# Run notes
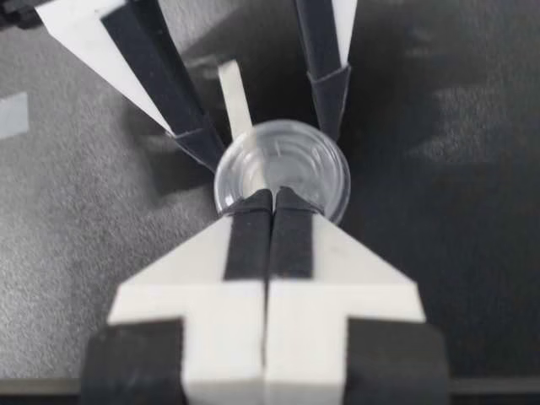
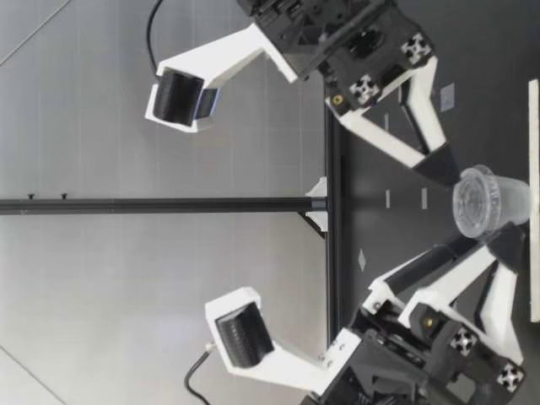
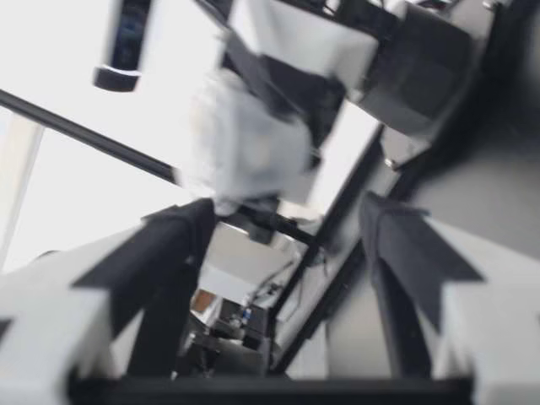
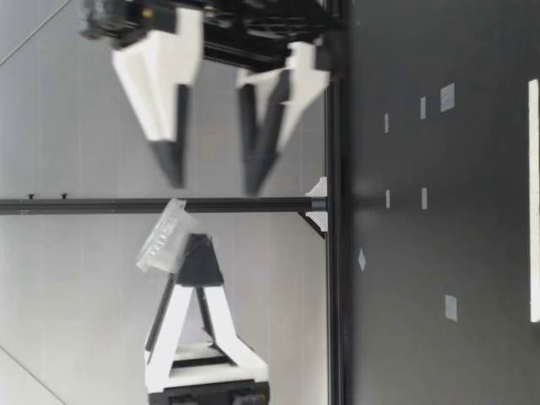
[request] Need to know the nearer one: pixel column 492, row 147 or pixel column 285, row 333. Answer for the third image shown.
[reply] pixel column 492, row 147
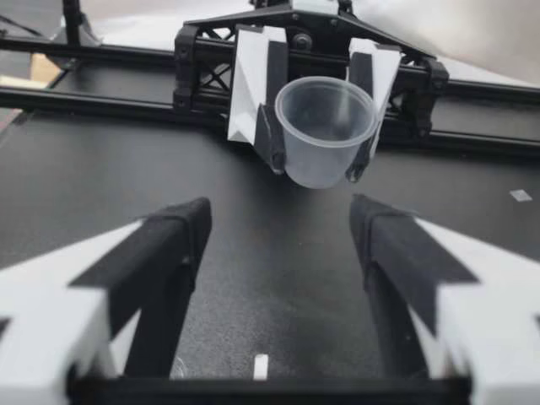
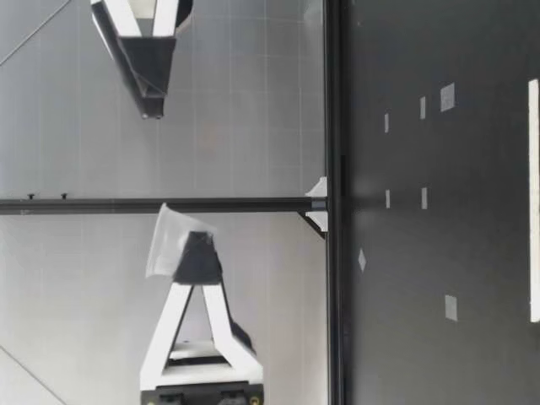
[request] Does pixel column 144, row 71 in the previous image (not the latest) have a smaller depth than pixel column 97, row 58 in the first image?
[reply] no
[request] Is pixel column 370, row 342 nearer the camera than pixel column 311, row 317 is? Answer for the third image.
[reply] yes
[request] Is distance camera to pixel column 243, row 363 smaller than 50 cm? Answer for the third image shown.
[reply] no
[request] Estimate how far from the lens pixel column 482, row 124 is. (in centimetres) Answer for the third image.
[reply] 52
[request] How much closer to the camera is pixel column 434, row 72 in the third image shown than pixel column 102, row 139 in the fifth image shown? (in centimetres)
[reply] 9
